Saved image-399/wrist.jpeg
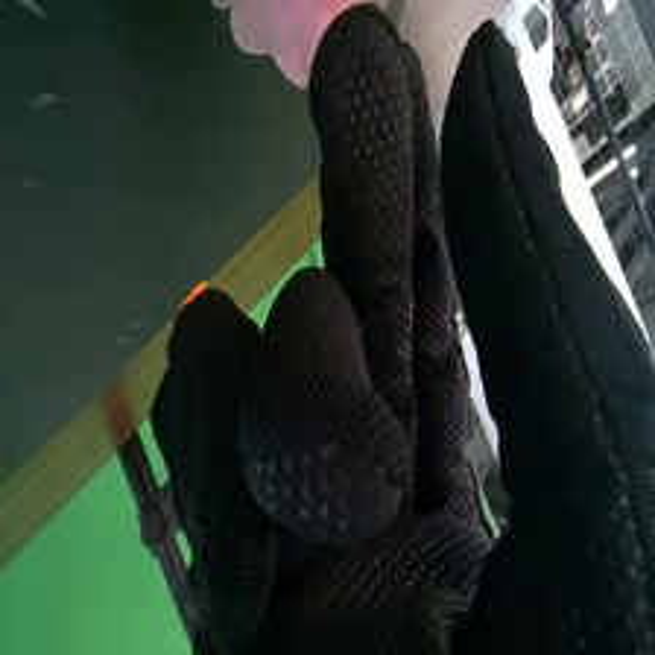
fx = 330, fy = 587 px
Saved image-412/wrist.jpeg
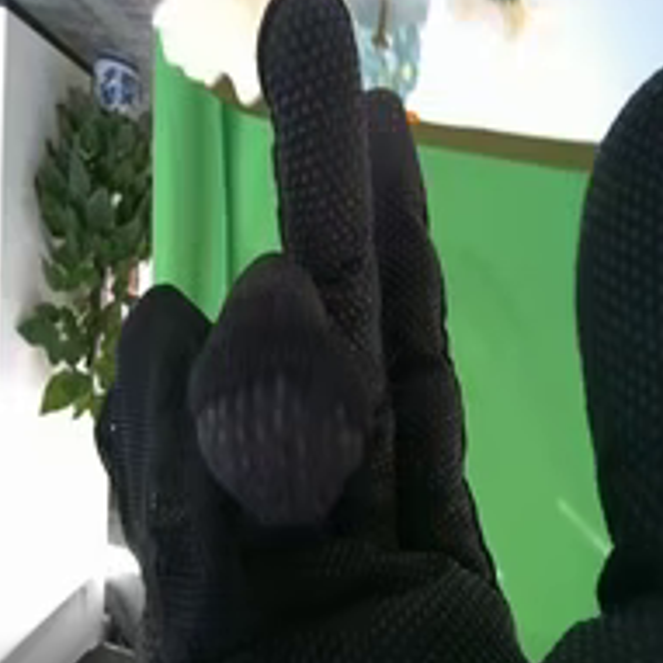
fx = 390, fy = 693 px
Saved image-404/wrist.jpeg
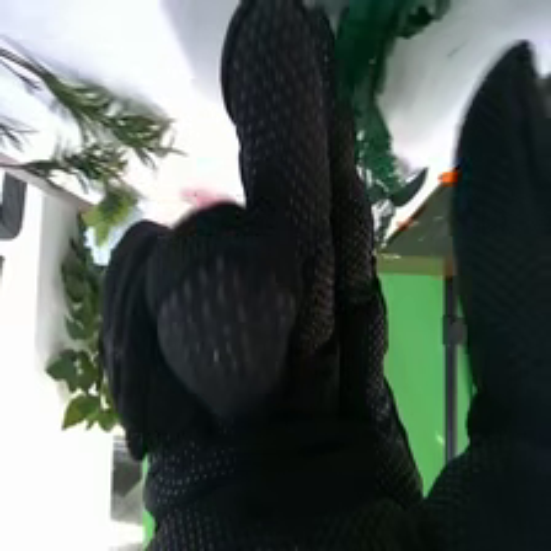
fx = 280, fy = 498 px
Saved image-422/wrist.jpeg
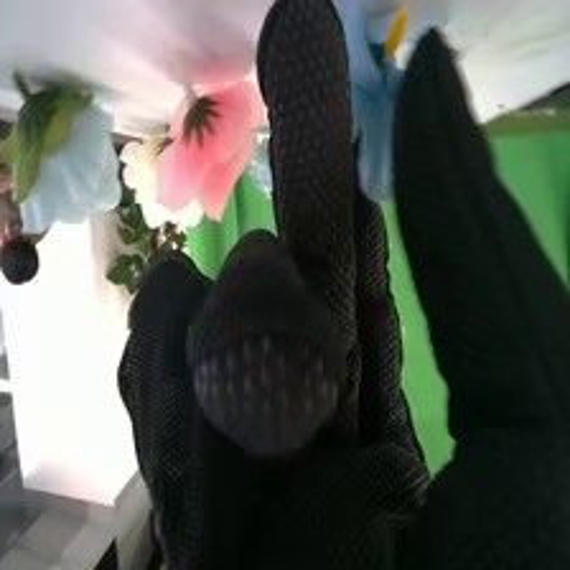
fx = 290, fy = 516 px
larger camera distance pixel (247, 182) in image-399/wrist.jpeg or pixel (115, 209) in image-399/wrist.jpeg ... pixel (247, 182) in image-399/wrist.jpeg
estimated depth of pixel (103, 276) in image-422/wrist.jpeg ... 2697 millimeters
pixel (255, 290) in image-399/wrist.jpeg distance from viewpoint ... 327 millimeters
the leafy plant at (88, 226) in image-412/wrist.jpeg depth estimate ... 2613 millimeters
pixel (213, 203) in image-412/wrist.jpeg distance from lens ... 1278 millimeters
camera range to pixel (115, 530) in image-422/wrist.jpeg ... 2762 millimeters
